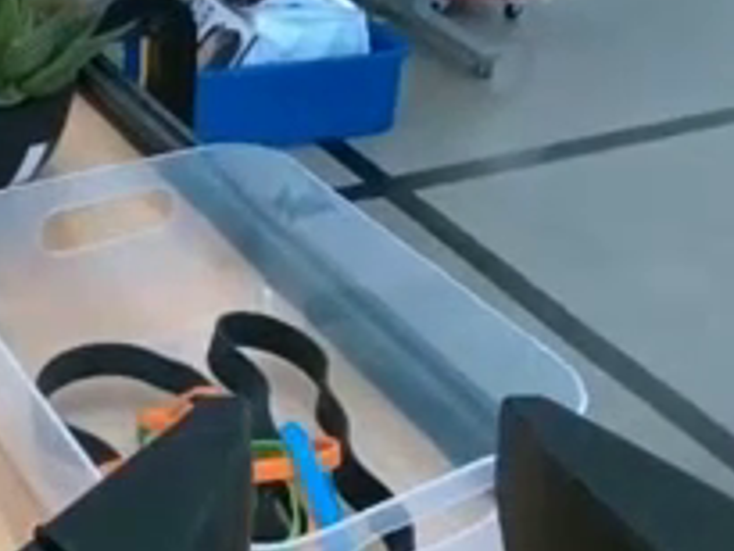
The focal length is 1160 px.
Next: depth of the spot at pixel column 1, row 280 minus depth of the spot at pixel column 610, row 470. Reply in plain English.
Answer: How much farther the spot at pixel column 1, row 280 is than the spot at pixel column 610, row 470 from the camera: 13.1 inches.
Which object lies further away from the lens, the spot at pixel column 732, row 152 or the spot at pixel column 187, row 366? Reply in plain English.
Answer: Checking the spot at pixel column 732, row 152 against the spot at pixel column 187, row 366, the farther from the camera turns out to be the spot at pixel column 732, row 152.
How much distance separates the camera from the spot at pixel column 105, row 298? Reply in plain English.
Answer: The distance from the camera to the spot at pixel column 105, row 298 is 18.6 inches.
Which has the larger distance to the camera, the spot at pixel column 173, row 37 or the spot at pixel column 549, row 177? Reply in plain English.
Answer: Of the pair the spot at pixel column 173, row 37 and the spot at pixel column 549, row 177, the one farther out is the spot at pixel column 549, row 177.
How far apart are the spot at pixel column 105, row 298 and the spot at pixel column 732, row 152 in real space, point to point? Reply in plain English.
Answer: The straight-line distance between the spot at pixel column 105, row 298 and the spot at pixel column 732, row 152 is 97.9 inches.
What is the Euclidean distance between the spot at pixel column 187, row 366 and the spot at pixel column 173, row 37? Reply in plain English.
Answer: The straight-line distance between the spot at pixel column 187, row 366 and the spot at pixel column 173, row 37 is 12.7 inches.
